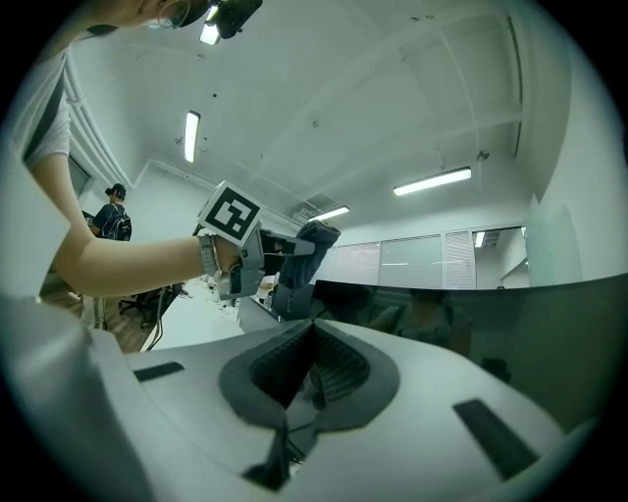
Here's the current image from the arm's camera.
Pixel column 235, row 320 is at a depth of 1.12 m.
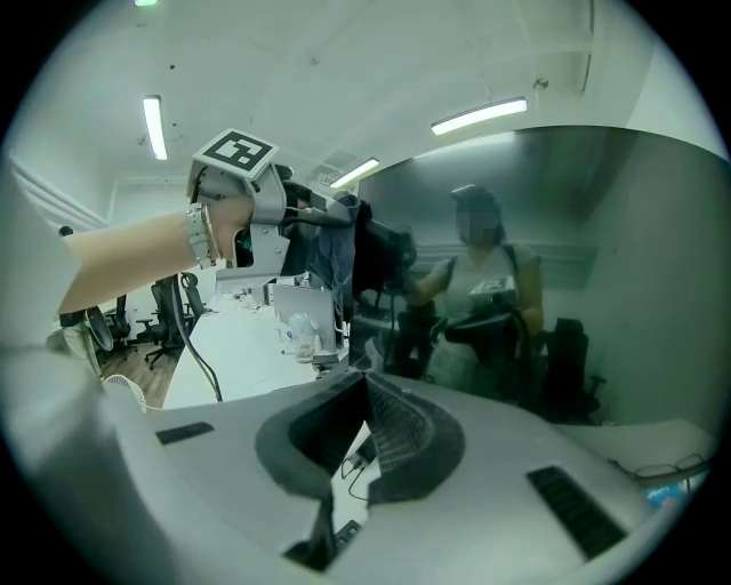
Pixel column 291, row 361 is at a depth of 0.58 m.
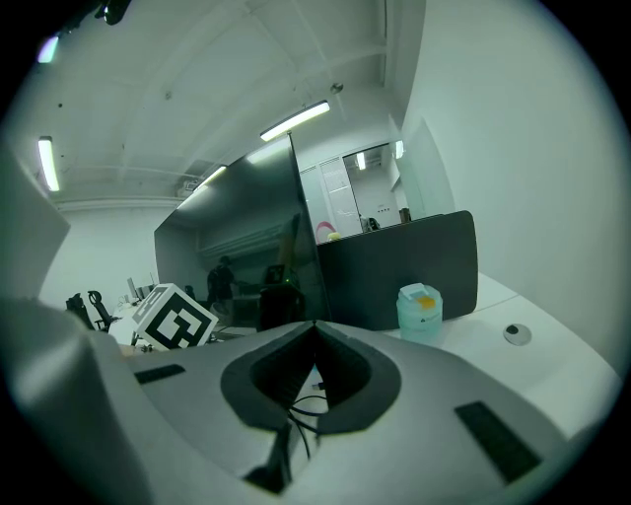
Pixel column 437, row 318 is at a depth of 0.19 m.
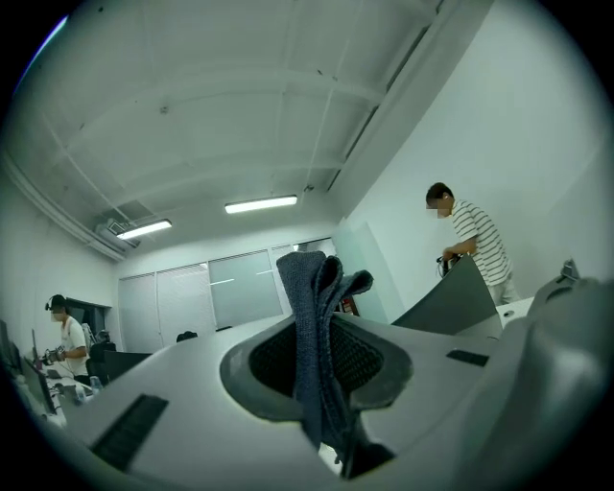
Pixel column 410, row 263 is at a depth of 1.74 m.
